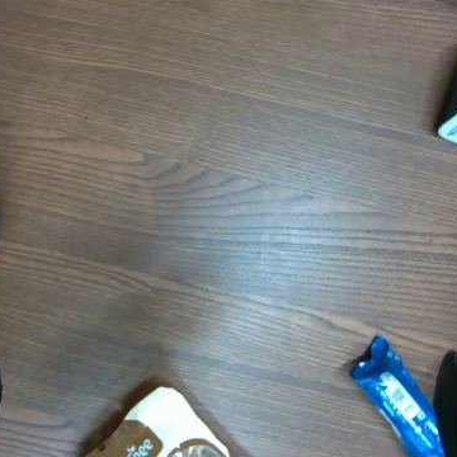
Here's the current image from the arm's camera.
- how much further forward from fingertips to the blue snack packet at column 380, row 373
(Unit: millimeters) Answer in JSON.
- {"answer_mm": 245}
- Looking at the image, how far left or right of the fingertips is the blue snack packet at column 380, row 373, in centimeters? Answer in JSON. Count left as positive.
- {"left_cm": -17.4}
